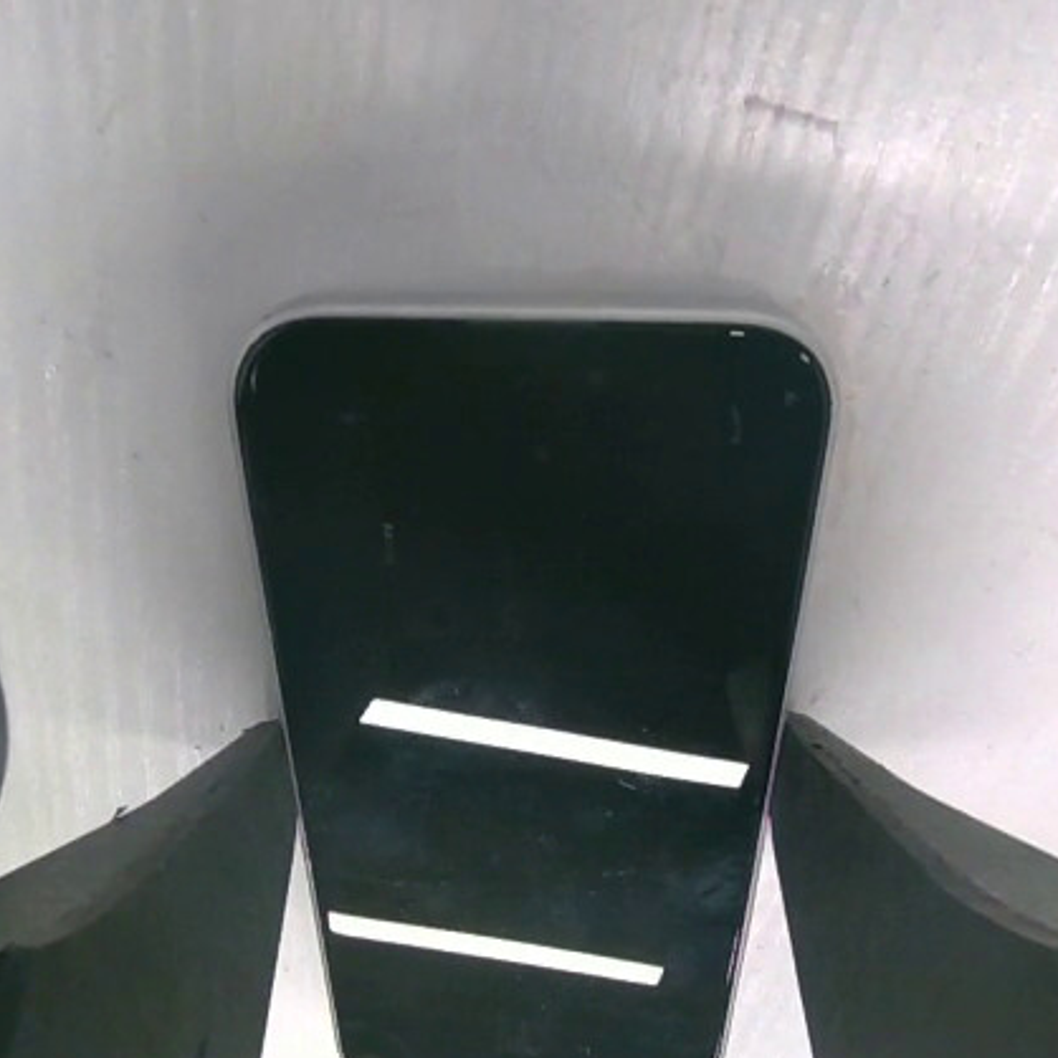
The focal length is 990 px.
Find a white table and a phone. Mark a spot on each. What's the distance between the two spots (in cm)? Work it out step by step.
White table: pixel (1049, 277), depth ≈ 11.6 cm
Phone: pixel (530, 504), depth ≈ 12.1 cm
Offset across the image ≈ 6.7 cm
Depth offset = 12.1 − 11.6 = 0.5 cm
Total distance = √(offset across the image² + depth offset²) = √(6.7² + 0.5²) = 6.7 cm
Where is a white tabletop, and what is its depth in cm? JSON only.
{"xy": [1049, 330], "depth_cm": 11.9}
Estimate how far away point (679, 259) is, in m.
0.115
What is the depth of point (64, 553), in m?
0.134
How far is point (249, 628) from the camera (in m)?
0.140
